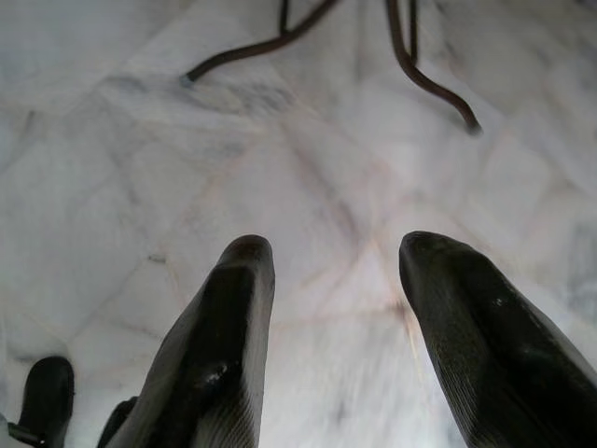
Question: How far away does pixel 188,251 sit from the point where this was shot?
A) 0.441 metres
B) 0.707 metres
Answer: B

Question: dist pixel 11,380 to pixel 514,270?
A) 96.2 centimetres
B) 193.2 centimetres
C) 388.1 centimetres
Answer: A

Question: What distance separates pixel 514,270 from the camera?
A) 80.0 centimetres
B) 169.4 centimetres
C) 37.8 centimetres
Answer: A

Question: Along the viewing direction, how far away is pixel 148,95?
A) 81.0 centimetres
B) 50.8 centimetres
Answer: A

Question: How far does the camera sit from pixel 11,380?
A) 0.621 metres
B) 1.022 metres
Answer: A

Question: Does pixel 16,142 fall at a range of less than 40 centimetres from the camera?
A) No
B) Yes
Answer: A

